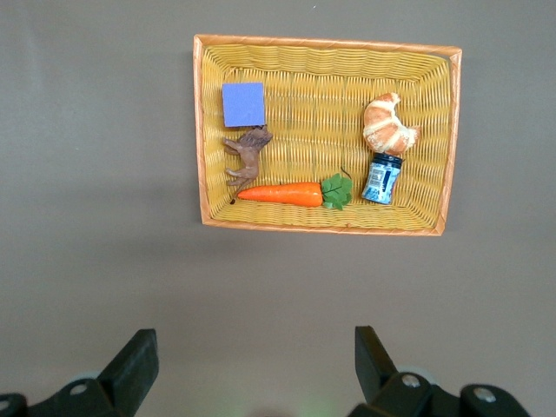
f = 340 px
(1) how much do we translate the arm in the plane normal to the approach direction to target the blue-lidded can at [385, 168]
Measure in millimeters. Just the number. Positive means left and up.
Solution: (-182, 81)
(2) how much do we translate the arm in the plane normal to the approach direction to target the croissant at [387, 136]
Measure in millimeters. Just the number. Count left and up as positive.
Solution: (-182, 131)
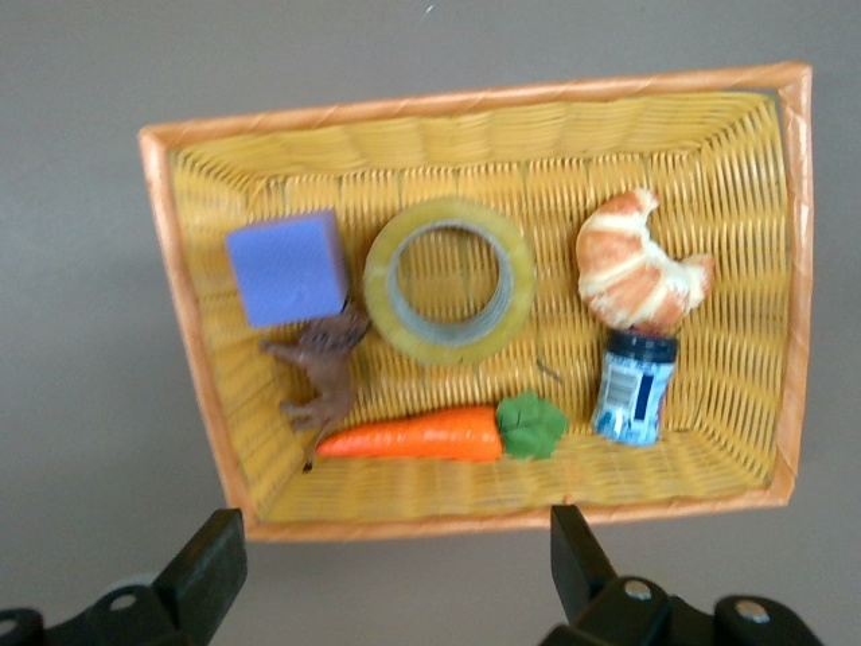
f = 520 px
(3) how much do we translate the arm in the plane normal to the approach direction to target the tape at [432, 342]
Measure in millimeters. Just the number. Use signs: + is left and up.
Solution: (-12, 26)
(4) how much do we translate the arm in the plane normal to the approach direction to target the croissant at [632, 285]
Measure in millimeters. Just the number. Count left and up as positive.
Solution: (-142, 65)
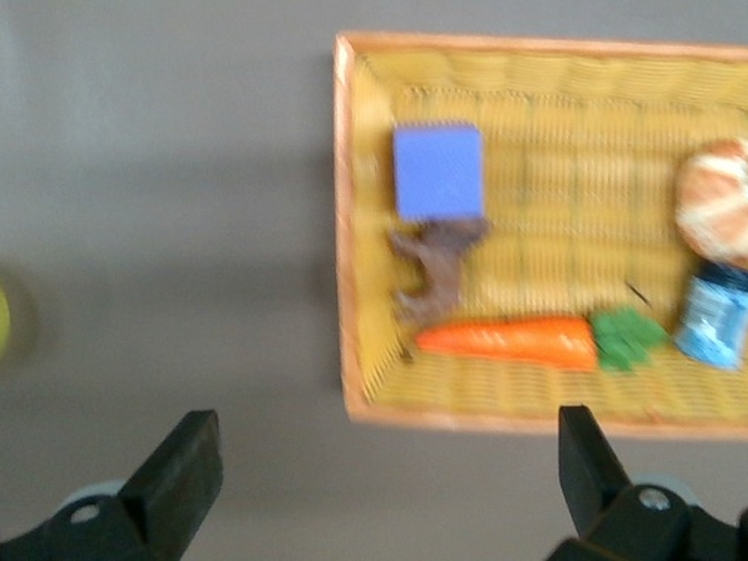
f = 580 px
(5) how much do we translate the arm in the plane normal to the approach direction to target the brown basket at [591, 125]
Measure in millimeters. Just the number. Count left and up as positive.
Solution: (-142, 89)
(6) how much do we translate the arm in the plane normal to the approach direction to target the croissant at [729, 226]
Measure in millimeters. Just the number. Positive means left and up.
Solution: (-236, 14)
